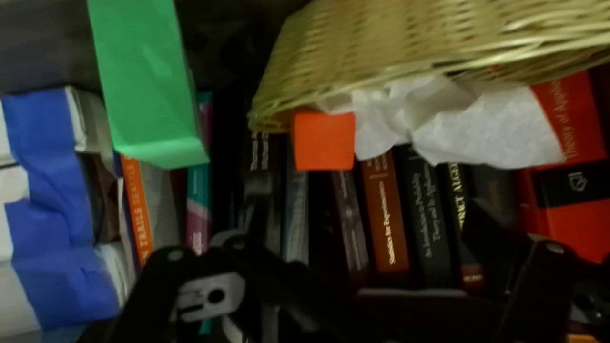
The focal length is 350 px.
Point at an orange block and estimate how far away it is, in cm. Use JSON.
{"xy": [324, 141], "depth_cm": 20.6}
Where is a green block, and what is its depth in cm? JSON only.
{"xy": [147, 86], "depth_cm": 15.5}
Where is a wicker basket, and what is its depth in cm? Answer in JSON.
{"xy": [405, 53], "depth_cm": 14.7}
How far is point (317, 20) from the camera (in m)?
0.186
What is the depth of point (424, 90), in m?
0.201
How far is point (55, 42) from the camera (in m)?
0.196
